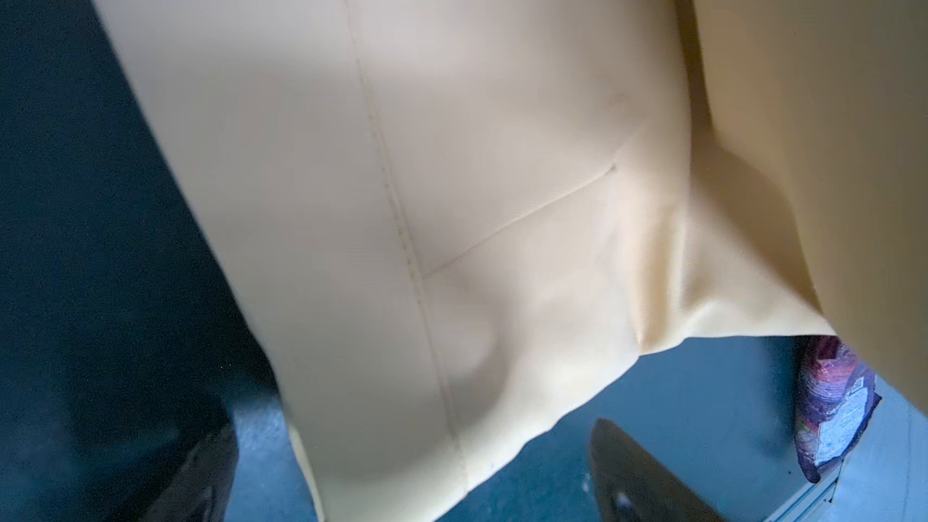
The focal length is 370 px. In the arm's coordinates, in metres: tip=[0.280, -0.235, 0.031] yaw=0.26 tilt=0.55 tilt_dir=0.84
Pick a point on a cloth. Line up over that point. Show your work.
Cloth: pixel (418, 108)
Spot straight below the gripper: (371, 395)
Gap right in the image ≈ 0.010 m
Gap up in the image ≈ 0.080 m
Image right, in the arm's axes = (cos(yaw), sin(yaw)) = (cos(0.26), sin(0.26)) = (0.966, 0.257)
Image up, in the arm's axes = (-sin(yaw), cos(yaw)) = (-0.257, 0.966)
Move = gap right * image right + gap up * image up = 0.010 * (0.966, 0.257) + 0.080 * (-0.257, 0.966) = (-0.011, 0.080) m
Target = tip + move = (0.280, -0.235) + (-0.011, 0.080) = (0.269, -0.155) m
Length of the move = sqrt((-0.011)^2 + 0.080^2) = 0.081 m
Lined up to begin with (within 0.02 m)? 0.081 >= 0.02, so no
